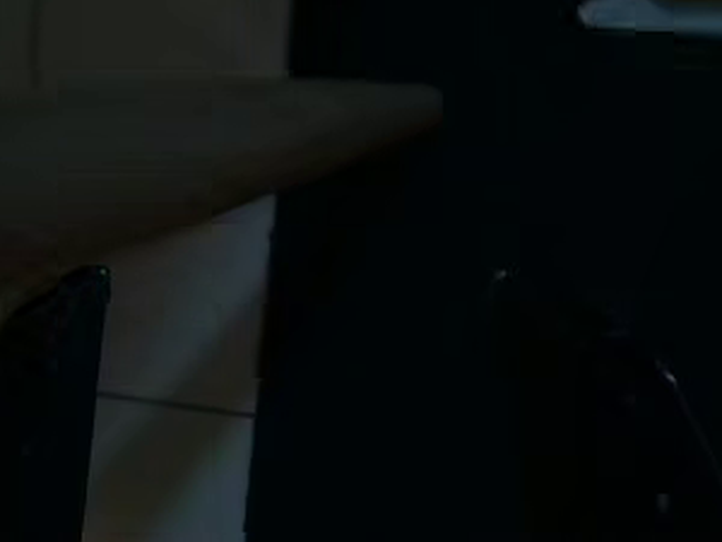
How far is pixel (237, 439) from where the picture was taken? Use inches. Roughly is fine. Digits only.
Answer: 27
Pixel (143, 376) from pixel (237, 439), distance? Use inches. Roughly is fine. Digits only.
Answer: 3
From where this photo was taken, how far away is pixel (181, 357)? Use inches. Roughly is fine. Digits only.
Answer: 27
